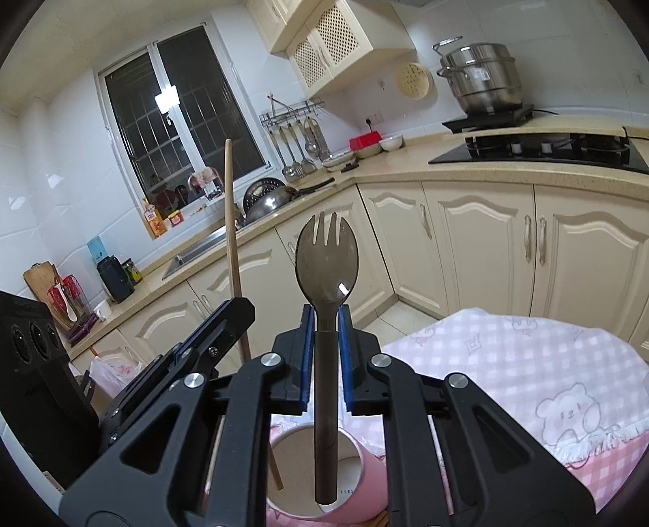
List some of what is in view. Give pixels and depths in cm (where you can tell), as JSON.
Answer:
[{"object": "pink cup", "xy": [365, 483]}, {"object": "spork", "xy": [327, 264], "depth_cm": 12.9}]

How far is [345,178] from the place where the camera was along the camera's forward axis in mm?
1151

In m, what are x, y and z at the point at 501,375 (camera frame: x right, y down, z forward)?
(0.193, 0.139, 0.202)

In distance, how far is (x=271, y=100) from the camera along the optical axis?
4.649ft

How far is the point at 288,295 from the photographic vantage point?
1.107 m

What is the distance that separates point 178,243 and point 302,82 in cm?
134.1

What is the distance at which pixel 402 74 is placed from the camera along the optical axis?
1.101 metres

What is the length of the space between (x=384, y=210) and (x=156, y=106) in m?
1.594

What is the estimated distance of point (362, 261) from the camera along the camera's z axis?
126.4cm

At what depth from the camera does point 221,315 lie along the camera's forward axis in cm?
12.8

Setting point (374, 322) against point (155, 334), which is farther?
point (374, 322)

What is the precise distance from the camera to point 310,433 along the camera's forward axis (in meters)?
0.151

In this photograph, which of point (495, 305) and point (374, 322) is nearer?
point (495, 305)

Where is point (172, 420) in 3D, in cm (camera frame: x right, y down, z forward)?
(-4.6, 5.1, 5.1)

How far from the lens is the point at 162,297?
852 millimetres

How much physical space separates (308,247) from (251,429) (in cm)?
9.4

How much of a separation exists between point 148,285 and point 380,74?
174.1 centimetres
